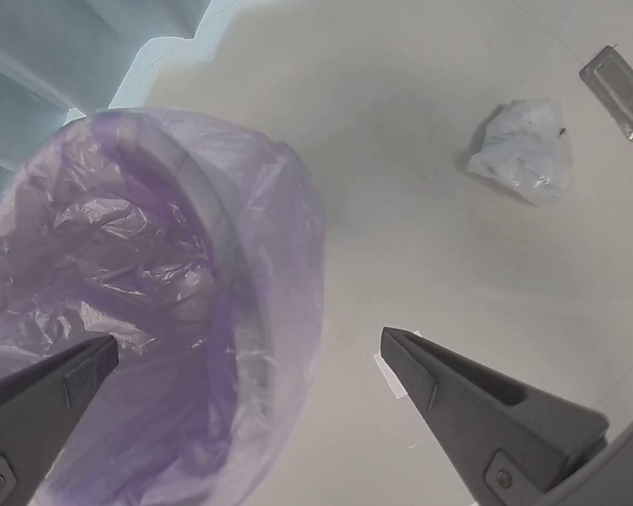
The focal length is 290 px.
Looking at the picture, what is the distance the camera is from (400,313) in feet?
1.01

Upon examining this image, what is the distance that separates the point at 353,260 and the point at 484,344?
168 millimetres

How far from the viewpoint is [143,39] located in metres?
0.36

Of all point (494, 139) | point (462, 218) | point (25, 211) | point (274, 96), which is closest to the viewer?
point (25, 211)

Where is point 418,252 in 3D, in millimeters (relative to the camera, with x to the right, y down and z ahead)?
(110, 1, 310)

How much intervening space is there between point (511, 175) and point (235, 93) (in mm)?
364

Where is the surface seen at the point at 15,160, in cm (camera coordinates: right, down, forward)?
(-53.5, -14.6, 31.7)

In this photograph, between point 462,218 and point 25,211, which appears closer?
point 25,211

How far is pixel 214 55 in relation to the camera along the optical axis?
0.38 metres

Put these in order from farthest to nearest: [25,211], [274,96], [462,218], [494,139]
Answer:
1. [274,96]
2. [462,218]
3. [494,139]
4. [25,211]

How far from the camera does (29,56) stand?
7.91 inches

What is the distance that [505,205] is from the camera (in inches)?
11.61

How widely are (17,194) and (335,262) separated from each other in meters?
0.30

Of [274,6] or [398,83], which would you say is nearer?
[398,83]

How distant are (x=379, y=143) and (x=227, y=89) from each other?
238 mm

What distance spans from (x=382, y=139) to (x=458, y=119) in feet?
0.32

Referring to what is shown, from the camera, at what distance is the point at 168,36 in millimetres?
364

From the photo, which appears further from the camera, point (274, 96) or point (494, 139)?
point (274, 96)

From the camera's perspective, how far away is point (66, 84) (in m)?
0.28

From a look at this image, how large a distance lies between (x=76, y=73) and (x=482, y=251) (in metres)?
0.60

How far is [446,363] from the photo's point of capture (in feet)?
0.25

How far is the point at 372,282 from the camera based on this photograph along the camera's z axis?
1.037 ft

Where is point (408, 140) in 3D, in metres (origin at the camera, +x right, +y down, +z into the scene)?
(0.112, -0.126, 0.318)
